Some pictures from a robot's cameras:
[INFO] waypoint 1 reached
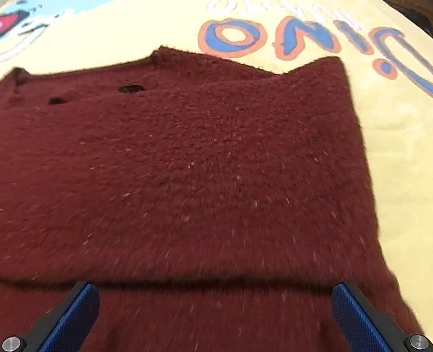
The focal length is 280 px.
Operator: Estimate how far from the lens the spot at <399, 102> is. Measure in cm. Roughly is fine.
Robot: 23 cm
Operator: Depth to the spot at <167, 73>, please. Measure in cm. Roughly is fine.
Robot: 23 cm
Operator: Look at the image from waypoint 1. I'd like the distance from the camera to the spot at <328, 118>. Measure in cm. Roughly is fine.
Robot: 18 cm
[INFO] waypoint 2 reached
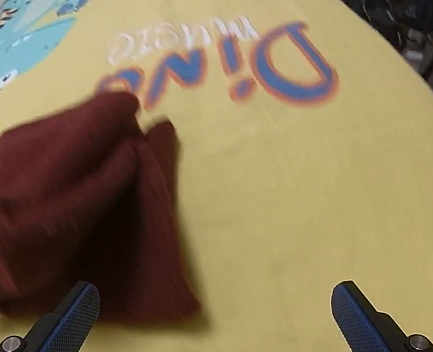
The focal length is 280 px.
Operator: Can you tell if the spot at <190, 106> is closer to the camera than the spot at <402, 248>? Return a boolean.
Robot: false
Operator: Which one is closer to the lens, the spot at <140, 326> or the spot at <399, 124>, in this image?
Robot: the spot at <140, 326>
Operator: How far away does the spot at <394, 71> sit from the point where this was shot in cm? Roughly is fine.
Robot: 38 cm
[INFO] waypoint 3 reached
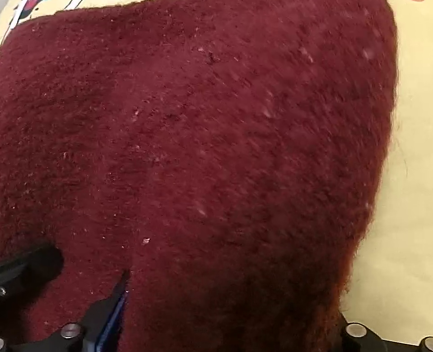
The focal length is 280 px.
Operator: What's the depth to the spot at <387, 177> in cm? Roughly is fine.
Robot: 13 cm
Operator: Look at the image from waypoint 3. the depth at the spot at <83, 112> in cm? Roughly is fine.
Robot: 14 cm
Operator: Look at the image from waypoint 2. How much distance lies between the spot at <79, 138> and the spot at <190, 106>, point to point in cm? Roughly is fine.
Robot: 16 cm
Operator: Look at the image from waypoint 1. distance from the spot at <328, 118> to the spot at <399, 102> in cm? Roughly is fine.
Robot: 12 cm
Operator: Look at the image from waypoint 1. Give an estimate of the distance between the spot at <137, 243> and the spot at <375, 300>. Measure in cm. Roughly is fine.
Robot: 13 cm
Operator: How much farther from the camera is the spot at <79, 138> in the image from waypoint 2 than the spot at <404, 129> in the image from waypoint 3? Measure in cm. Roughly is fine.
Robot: 8 cm
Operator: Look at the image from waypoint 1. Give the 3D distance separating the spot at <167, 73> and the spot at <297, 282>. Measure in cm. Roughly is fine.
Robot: 20 cm
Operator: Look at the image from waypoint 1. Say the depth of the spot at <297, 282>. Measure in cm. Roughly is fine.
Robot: 13 cm
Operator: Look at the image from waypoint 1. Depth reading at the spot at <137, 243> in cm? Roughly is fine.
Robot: 14 cm
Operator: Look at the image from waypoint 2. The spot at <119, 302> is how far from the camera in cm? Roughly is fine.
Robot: 21 cm
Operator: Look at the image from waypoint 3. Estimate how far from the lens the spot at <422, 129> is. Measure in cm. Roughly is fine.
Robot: 13 cm
